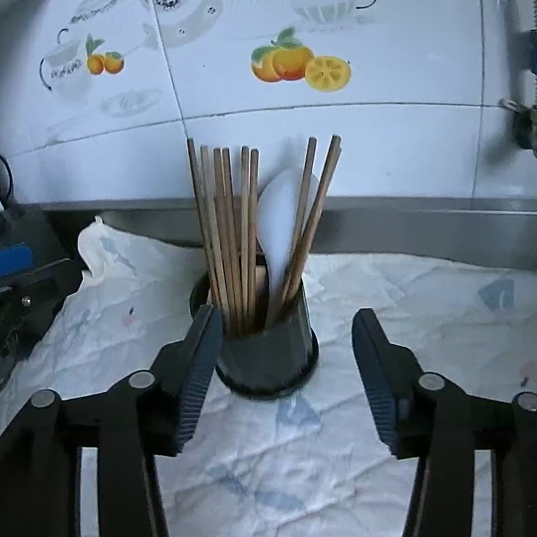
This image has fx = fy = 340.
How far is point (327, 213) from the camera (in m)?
0.380
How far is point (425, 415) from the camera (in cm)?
7.0
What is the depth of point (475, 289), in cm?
34.4
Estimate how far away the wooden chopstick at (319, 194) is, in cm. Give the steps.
Actual size ≈ 15.3 cm
Opposite edges: (286, 305), (338, 135)
Size in pixels = √((338 - 286)² + (305 - 135)²) = 178 px
Depth = focal length × actual size / size in pixels = 340 × 15.3 / 178 = 29.2 cm
